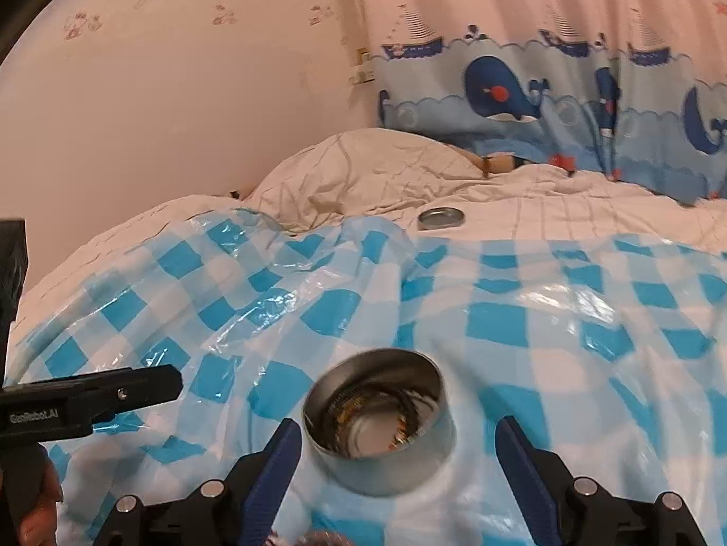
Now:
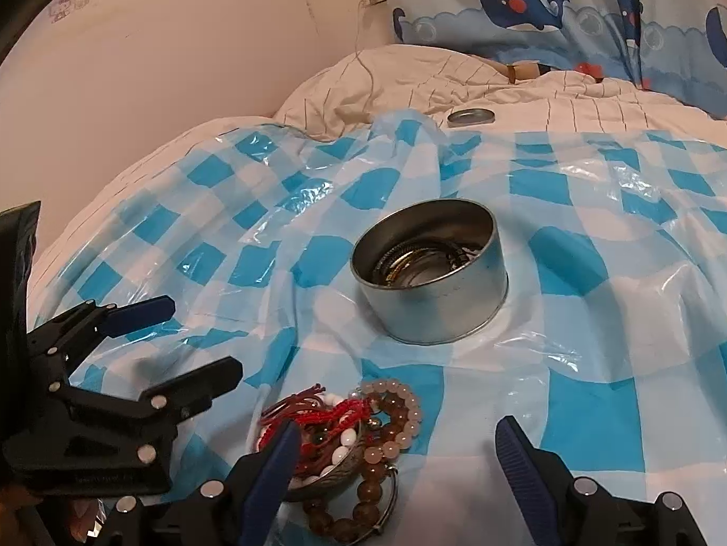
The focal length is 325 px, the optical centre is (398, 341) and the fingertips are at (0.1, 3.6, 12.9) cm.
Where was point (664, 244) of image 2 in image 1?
[613, 399]
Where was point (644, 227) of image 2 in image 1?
[597, 372]
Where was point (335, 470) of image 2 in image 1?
out of view
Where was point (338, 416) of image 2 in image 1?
out of view
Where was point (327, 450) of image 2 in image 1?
out of view
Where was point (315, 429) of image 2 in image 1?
out of view
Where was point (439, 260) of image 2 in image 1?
[389, 404]
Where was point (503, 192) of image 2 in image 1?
[459, 333]
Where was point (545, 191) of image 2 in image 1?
[502, 330]
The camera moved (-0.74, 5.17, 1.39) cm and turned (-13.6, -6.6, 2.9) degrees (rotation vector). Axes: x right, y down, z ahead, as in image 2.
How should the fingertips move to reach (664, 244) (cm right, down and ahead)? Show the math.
Same point in image 1: (613, 399)
Lens distortion: too large to triangulate
Estimated depth ≈ 14.6 cm
Right of the camera ≈ 16.8 cm
Down from the camera ≈ -6.1 cm
Offset = (right, down, depth) - fingertips = (16.8, -6.1, 14.6) - (0.1, 3.6, 12.9) = (16.7, -9.7, 1.7) cm
Between the fingers? no
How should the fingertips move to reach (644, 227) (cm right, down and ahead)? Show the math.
Same point in image 1: (597, 372)
Lens distortion: too large to triangulate
Estimated depth ≈ 17.8 cm
Right of the camera ≈ 18.2 cm
Down from the camera ≈ -8.5 cm
Offset = (right, down, depth) - fingertips = (18.2, -8.5, 17.8) - (0.1, 3.6, 12.9) = (18.1, -12.1, 4.9) cm
Between the fingers? no
